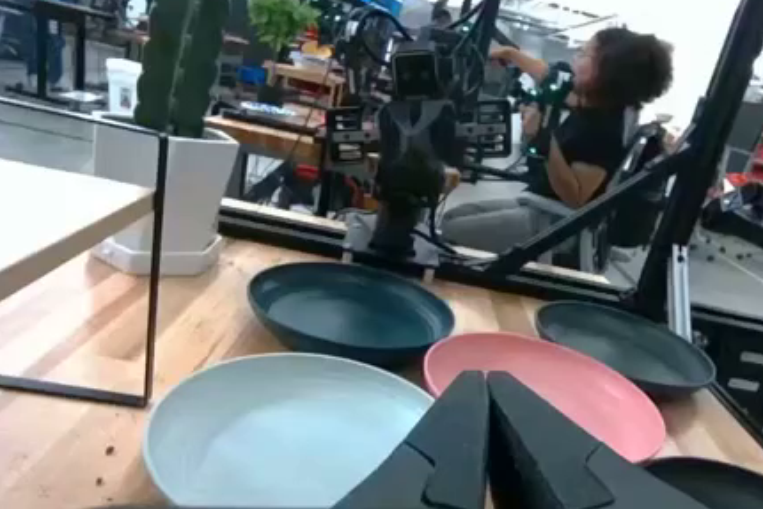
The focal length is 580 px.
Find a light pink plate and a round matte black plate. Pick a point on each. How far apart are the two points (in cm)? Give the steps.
Light pink plate: pixel (570, 380), depth ≈ 56.3 cm
Round matte black plate: pixel (350, 311), depth ≈ 61.3 cm
Difference in the image plane ≈ 23.2 cm
Depth difference = 61.3 - 56.3 = 5.0 cm
Total distance = √(difference in the image plane² + depth difference²) = √(23.2² + 5.0²) = 23.7 cm
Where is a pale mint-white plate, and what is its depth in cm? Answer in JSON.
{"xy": [279, 426], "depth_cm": 40.7}
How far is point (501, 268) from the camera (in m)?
0.795
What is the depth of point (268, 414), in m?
0.416
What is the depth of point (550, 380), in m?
0.561
